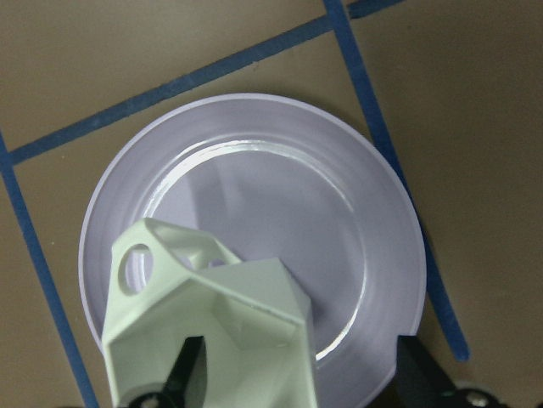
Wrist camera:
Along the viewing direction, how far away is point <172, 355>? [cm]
The depth is 19.2 centimetres.
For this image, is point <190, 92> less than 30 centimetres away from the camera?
Yes.
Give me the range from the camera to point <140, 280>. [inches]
9.7 inches.
